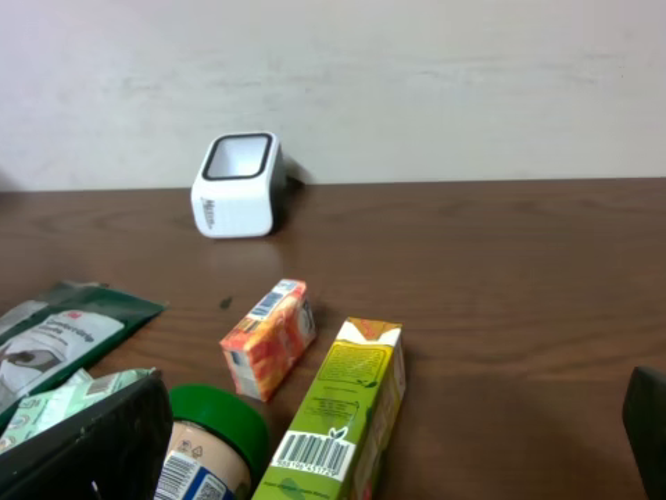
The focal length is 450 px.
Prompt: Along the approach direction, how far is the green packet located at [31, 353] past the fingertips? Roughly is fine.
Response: Approx. 20 centimetres.

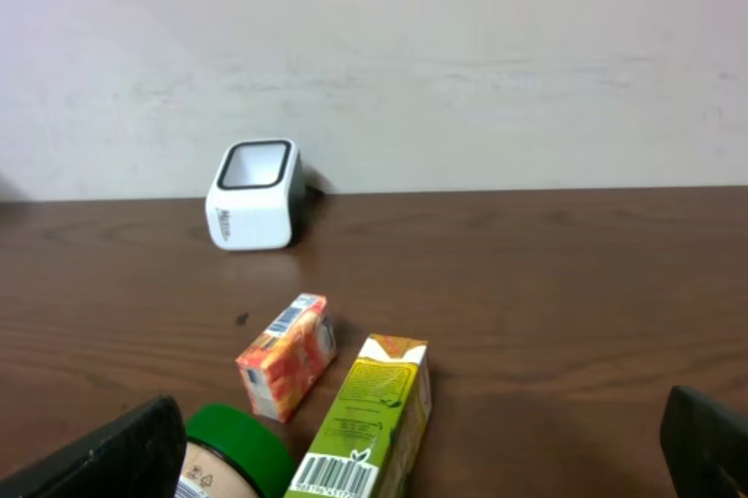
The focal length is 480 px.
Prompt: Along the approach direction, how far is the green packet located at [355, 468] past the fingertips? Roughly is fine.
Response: Approx. 8 centimetres.

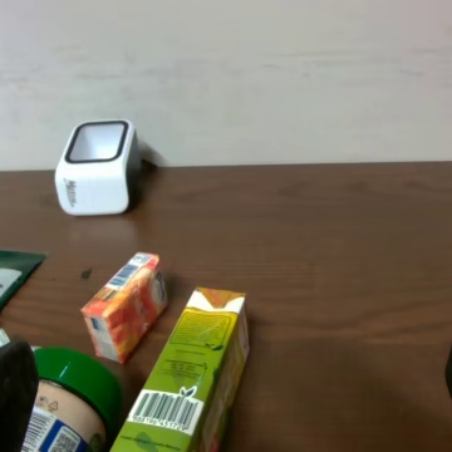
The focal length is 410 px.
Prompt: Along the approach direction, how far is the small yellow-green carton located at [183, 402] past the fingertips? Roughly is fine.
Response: Approx. 8 centimetres.

